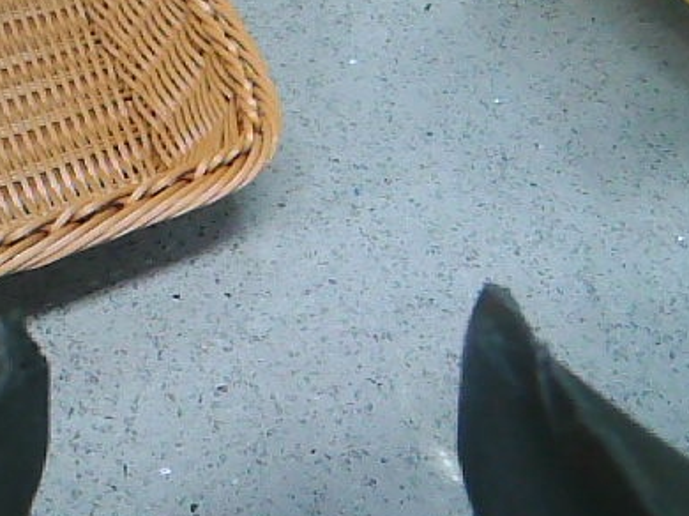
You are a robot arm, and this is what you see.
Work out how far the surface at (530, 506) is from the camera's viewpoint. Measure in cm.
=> 10
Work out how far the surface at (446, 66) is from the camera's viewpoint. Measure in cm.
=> 40
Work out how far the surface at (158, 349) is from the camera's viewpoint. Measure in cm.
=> 32
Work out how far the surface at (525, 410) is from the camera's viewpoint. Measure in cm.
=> 10
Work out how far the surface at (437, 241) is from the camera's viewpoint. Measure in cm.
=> 36
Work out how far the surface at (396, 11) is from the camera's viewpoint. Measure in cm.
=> 42
